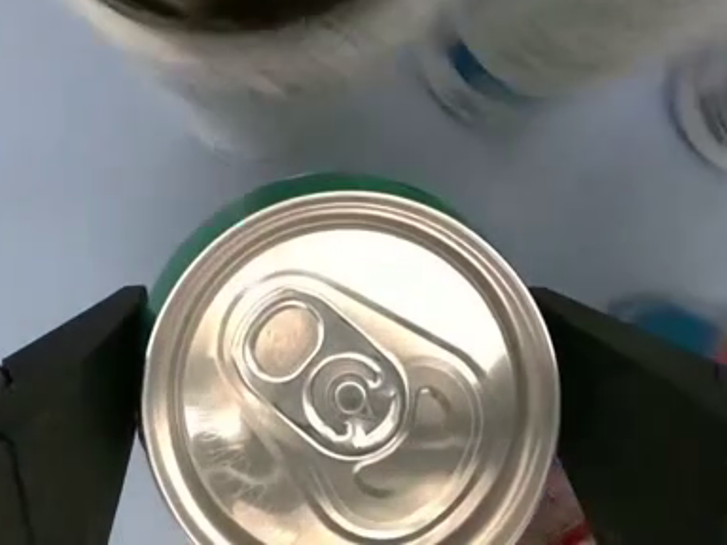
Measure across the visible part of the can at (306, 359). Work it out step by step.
True size ≈ 6.0 cm
Endpoints: (146, 359), (553, 359)
Size in pixels = 553 - 146 = 407 px
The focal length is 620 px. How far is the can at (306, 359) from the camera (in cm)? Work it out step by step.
Distance from the camera = focal length * true size / size in pixels = 620 * 6.0 / 407 = 9.1 cm
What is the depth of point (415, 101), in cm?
22.9
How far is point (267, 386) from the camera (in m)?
0.093
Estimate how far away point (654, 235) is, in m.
0.224
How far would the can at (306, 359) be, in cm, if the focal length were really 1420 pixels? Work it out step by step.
Distance from the camera = focal length * true size / size in pixels = 1420 * 6.0 / 407 = 20.9 cm
